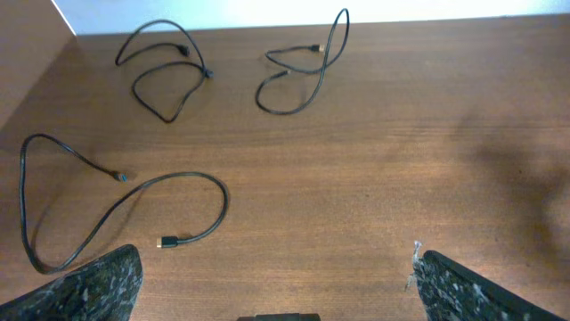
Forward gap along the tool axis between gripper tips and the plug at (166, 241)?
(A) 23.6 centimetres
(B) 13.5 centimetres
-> (A) 23.6 centimetres
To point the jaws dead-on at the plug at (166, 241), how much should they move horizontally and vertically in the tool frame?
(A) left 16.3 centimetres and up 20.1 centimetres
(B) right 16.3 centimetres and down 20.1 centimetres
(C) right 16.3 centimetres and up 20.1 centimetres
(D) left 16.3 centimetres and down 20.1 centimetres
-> (D) left 16.3 centimetres and down 20.1 centimetres
